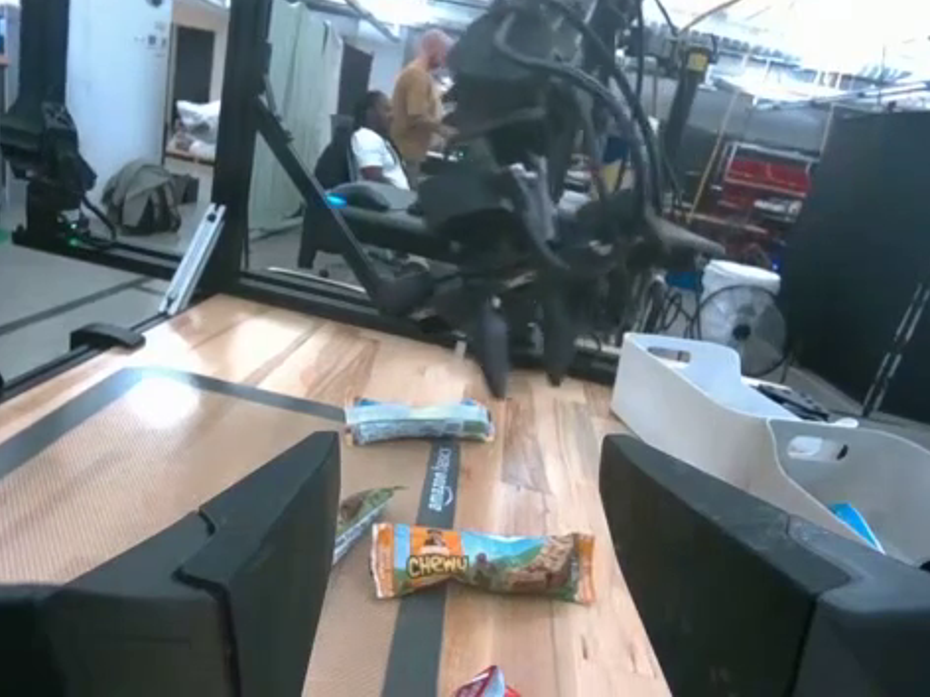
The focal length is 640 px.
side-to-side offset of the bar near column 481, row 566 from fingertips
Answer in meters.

0.027m right

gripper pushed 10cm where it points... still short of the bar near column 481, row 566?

Yes

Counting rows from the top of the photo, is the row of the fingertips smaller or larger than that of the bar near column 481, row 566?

Smaller

